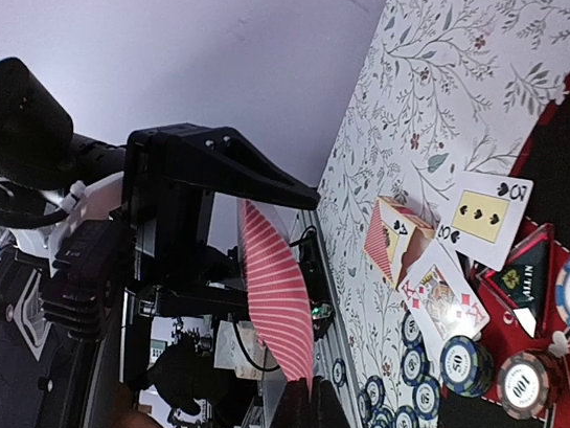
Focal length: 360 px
spatial distance the spot at column 195, row 152 to the spot at column 265, row 134 (meters) = 0.509
straight-line distance the spot at column 267, row 19 to the spot at column 13, row 362 (meters) = 4.237
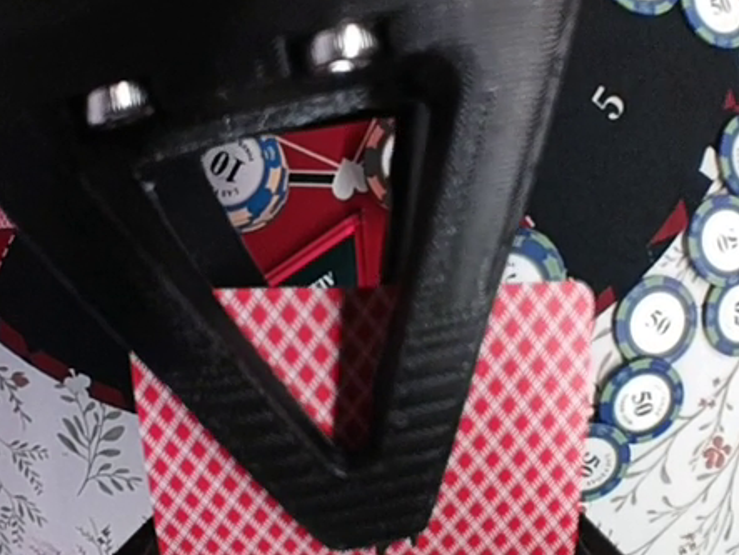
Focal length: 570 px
spatial distance the spot at column 207, row 299 to the spot at column 579, row 442 (meters) = 0.054
straight-line distance the spot at column 706, row 110 to the spot at column 334, row 407 (meters) = 0.218
